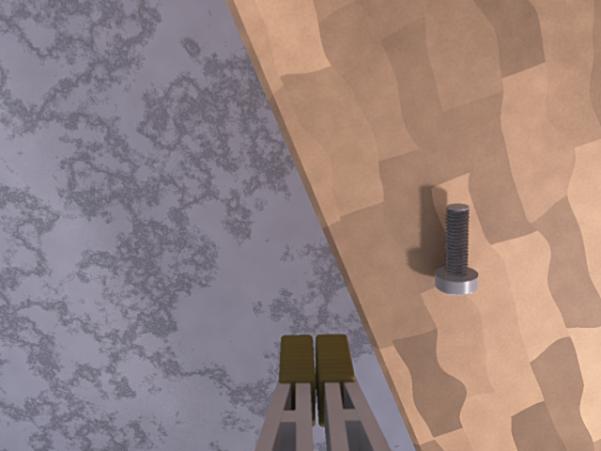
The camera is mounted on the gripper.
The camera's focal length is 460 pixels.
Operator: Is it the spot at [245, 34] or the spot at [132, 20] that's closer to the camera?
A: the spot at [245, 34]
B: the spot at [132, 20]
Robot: A
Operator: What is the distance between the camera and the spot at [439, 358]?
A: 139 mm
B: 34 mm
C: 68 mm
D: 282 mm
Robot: A
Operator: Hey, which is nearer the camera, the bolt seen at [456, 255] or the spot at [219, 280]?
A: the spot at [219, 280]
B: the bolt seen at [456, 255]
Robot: B
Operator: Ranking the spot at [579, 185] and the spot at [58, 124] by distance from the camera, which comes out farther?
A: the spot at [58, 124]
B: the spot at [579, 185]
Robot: A
